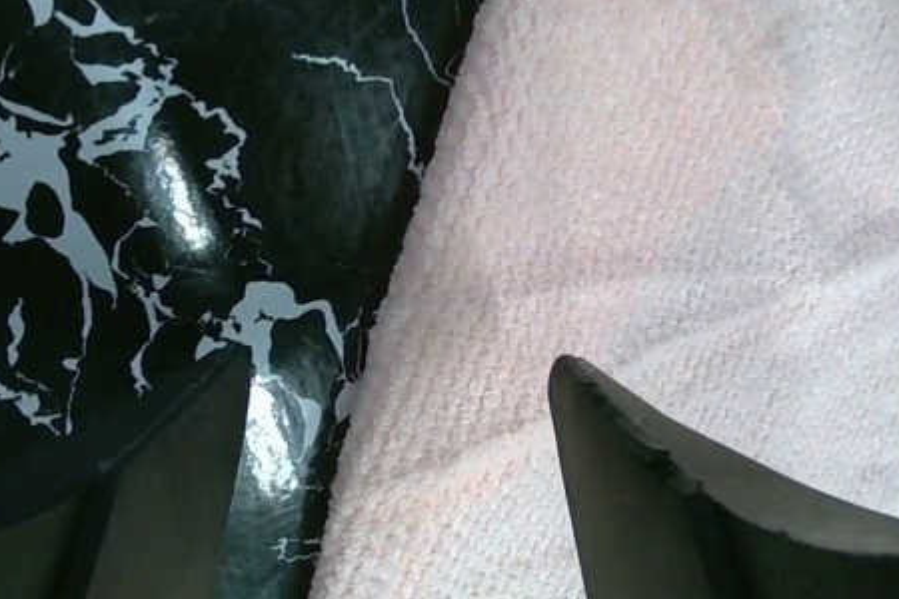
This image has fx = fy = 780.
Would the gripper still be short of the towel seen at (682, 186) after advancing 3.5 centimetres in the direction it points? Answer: yes
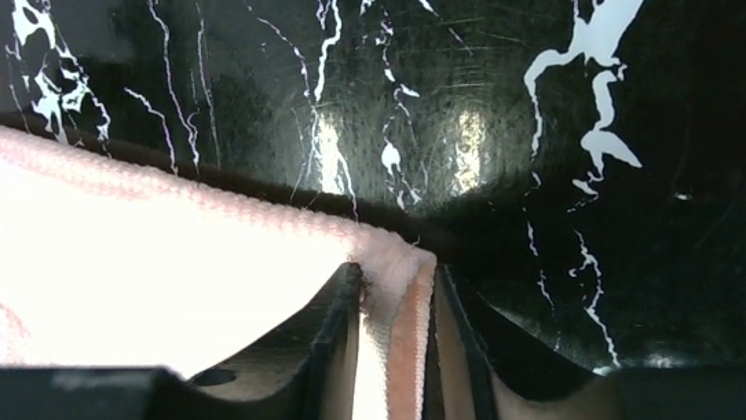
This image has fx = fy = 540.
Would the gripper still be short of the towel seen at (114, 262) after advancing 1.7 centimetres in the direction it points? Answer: yes
